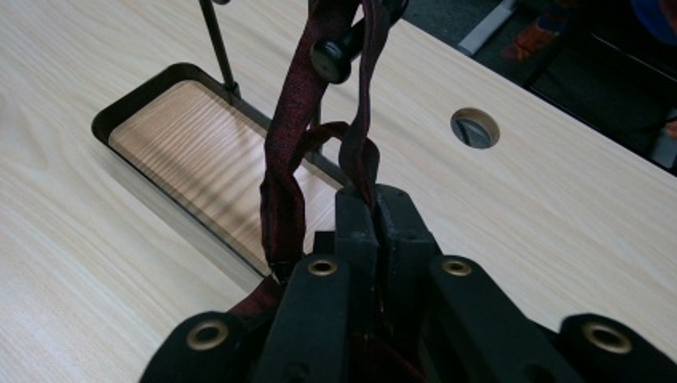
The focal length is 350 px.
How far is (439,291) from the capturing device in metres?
0.07

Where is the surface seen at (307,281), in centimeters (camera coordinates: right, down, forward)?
(-0.6, 1.8, 6.8)

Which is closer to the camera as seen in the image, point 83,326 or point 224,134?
point 83,326

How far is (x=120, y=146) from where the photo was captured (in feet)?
0.92

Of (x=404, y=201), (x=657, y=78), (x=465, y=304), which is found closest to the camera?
(x=465, y=304)

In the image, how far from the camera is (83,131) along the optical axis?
0.959 ft

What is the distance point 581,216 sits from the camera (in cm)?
30.3

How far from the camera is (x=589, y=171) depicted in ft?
1.07

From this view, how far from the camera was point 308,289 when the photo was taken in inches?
2.59

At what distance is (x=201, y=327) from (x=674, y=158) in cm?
166.7

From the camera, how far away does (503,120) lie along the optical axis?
344 mm

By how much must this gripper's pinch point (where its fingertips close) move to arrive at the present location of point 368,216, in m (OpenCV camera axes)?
(-0.001, 0.000, -0.021)

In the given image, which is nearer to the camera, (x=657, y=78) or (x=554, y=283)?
(x=554, y=283)

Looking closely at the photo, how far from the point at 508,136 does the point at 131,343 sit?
1.165 ft

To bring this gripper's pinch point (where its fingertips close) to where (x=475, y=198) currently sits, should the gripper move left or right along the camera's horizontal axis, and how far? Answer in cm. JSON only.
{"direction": "right", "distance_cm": 11.0}

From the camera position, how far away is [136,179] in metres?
0.28

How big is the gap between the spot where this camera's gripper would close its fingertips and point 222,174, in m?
0.20

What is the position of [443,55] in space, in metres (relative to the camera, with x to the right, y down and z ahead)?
(0.115, -0.148, 0.377)

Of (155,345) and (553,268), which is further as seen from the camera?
(553,268)

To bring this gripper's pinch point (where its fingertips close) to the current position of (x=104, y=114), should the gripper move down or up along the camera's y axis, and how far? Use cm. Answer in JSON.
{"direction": "up", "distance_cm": 6.7}

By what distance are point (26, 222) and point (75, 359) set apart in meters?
0.11

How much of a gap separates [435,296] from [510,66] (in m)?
1.31

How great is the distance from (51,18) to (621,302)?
57.7 cm

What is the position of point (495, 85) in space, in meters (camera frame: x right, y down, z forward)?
(0.167, -0.112, 0.365)

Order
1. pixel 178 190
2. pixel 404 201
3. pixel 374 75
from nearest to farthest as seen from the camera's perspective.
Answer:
pixel 404 201
pixel 178 190
pixel 374 75

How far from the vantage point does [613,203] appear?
0.31 meters

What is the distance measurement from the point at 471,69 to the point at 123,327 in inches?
15.35
